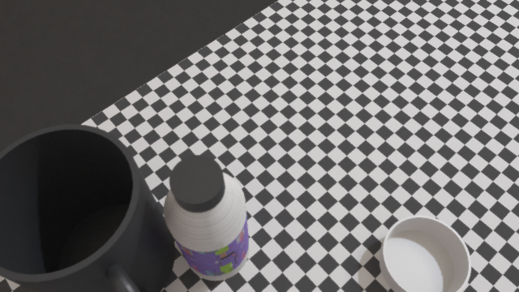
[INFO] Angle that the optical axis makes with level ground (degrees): 60
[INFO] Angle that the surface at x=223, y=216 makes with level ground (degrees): 63
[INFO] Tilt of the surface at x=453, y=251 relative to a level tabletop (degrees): 81
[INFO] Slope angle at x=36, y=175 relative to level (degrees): 90
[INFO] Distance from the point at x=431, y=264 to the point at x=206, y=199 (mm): 204
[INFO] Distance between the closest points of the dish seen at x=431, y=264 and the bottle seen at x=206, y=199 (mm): 100
